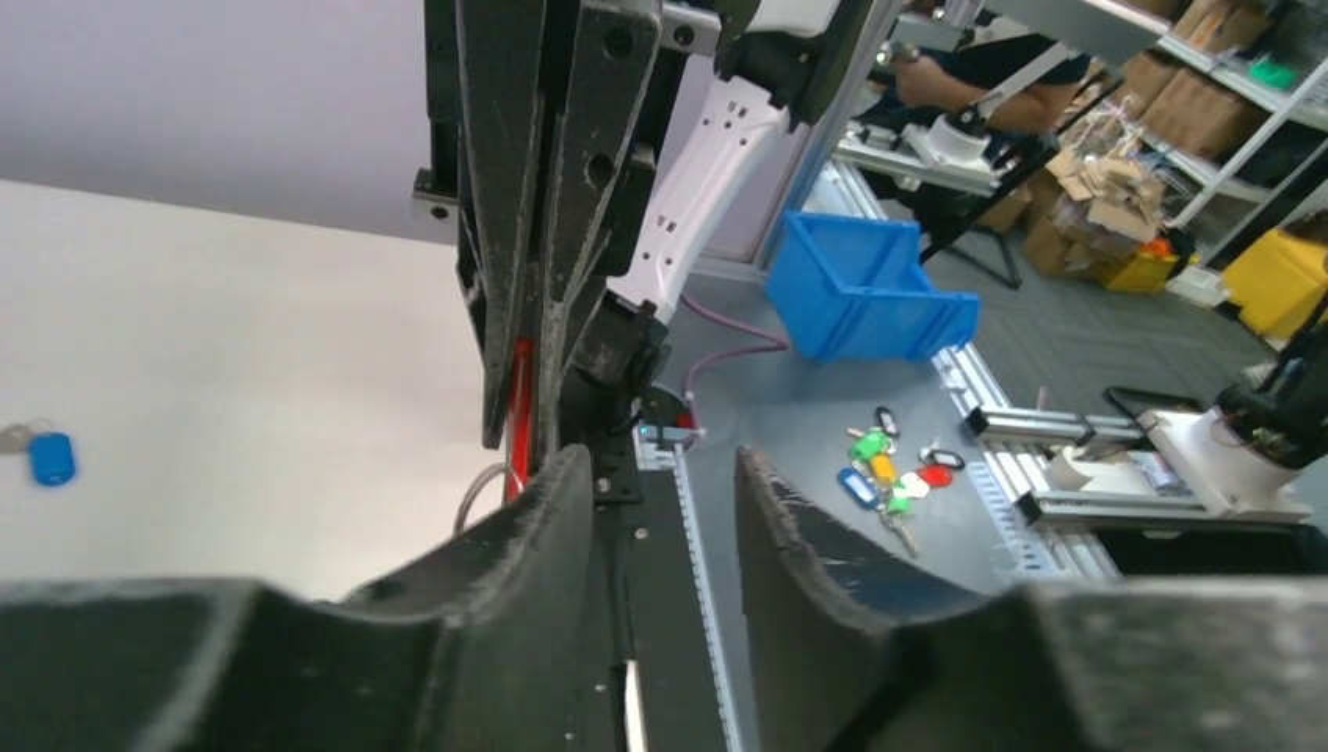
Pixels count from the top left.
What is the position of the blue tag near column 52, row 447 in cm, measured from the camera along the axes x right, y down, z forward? [-43.6, 4.8, 47.2]
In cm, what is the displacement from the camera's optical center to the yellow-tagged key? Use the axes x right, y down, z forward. [22.1, 9.3, 69.3]
